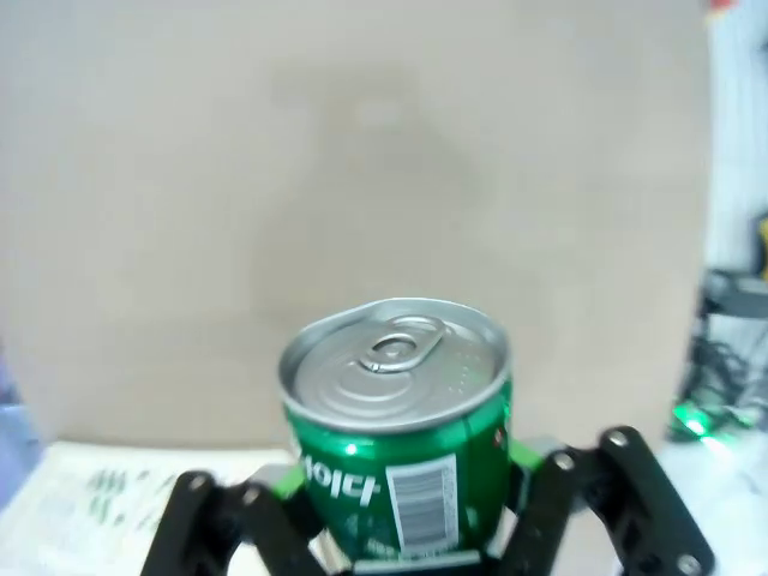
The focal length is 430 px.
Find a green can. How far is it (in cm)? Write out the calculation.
Location: (399, 383)
Edge pixels: (295, 432), (507, 424)
Size in the image = sqrt((507 - 295)^2 + (432 - 424)^2) = 212 px
Physical size: about 5.5 cm
Depth = focal length * physical size / size in the image = 430 * 5.5 / 212 = 11.2 cm
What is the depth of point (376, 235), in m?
0.262
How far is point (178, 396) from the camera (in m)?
0.298
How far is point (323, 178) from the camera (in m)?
0.247
